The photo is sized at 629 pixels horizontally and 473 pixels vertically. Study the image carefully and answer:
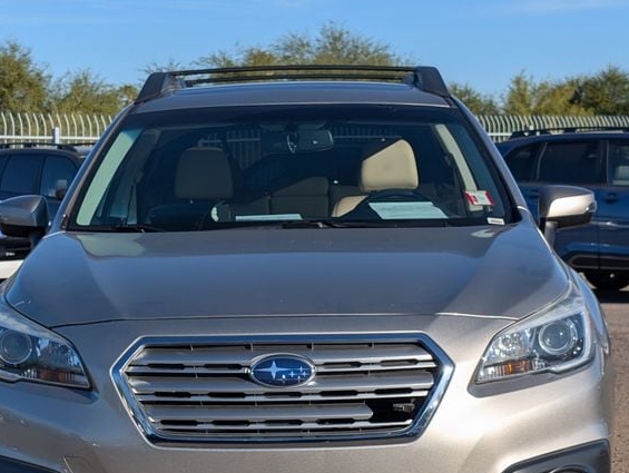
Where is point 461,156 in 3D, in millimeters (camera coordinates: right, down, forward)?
(609, -332, 6474)

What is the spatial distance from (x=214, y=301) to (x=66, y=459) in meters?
0.64

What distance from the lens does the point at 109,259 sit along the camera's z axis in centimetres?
526

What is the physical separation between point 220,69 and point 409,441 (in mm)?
3609

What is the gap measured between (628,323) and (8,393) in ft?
33.0

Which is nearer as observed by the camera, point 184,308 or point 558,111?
point 184,308

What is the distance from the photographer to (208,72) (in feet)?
25.1

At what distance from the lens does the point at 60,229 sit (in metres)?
5.98

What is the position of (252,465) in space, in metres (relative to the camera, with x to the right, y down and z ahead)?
(-0.18, 0.65, 4.42)

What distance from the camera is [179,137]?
257 inches

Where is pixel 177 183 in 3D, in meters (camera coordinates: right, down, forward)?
(-0.55, -0.21, 6.26)

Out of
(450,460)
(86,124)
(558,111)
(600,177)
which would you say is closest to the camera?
(450,460)

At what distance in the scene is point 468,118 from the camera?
6.56 m

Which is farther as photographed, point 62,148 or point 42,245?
point 62,148

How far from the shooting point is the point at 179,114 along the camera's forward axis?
661cm

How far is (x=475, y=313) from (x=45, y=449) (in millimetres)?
1337

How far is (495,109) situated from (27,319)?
1867 inches

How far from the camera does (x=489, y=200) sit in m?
6.09

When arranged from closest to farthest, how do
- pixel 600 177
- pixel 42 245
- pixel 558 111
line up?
pixel 42 245 → pixel 600 177 → pixel 558 111

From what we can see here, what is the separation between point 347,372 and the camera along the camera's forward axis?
450cm

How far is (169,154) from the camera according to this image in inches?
253

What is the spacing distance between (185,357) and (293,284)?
471mm

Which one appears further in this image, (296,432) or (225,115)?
(225,115)
